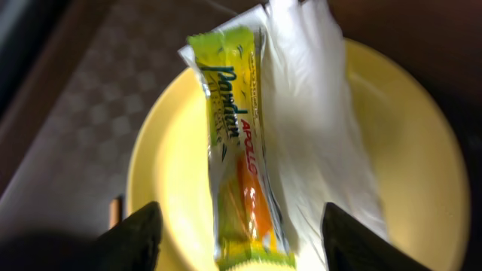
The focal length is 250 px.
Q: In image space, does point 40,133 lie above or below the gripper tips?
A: Above
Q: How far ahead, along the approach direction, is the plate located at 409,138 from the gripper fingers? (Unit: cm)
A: 6.1 centimetres
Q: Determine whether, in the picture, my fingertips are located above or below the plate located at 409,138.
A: Below
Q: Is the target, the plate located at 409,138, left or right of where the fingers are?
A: Right
